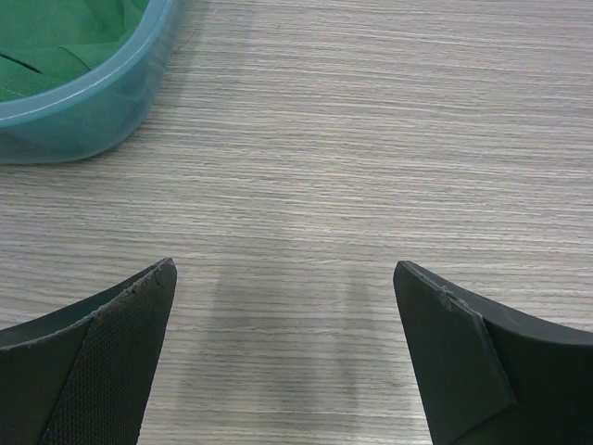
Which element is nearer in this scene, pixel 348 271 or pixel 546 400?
pixel 546 400

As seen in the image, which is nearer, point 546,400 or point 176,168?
point 546,400

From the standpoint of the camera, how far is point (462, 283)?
200 millimetres

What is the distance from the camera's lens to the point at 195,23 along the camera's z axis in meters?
0.272

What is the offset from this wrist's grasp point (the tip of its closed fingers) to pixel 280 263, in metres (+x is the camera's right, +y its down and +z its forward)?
(-0.006, 0.003, 0.051)

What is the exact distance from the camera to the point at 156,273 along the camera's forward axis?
0.131m

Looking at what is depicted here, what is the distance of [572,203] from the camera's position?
22.2 centimetres

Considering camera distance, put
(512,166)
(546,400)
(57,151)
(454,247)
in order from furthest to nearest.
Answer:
(512,166) > (454,247) > (57,151) > (546,400)

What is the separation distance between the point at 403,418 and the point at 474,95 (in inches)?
8.43

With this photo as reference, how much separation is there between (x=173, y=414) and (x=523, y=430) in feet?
0.489

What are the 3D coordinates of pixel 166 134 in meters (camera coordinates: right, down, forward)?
(-0.084, -0.057, 0.231)

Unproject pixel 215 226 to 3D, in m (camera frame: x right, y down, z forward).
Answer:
(-0.047, 0.001, 0.208)

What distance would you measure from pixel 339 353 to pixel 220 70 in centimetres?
20.2

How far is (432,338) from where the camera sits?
0.374ft

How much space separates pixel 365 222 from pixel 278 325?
3.02 inches

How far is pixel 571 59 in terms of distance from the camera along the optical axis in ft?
0.894

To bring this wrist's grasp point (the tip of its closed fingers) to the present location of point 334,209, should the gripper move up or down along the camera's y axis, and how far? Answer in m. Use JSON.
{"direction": "up", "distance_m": 0.027}

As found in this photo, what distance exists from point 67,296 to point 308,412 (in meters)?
0.137

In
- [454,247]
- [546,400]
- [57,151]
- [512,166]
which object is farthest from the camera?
[512,166]

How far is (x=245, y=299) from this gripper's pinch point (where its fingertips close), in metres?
0.053

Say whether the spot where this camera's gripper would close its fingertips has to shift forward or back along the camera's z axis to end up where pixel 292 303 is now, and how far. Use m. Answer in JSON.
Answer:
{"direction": "forward", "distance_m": 0.043}

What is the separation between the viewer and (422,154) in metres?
0.233

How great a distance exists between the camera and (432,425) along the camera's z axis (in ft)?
0.380

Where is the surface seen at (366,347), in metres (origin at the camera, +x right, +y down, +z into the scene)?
(0.035, 0.062, 0.184)

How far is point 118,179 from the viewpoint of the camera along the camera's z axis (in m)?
0.218

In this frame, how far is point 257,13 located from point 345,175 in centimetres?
15.7

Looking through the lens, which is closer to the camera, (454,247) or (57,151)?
(57,151)
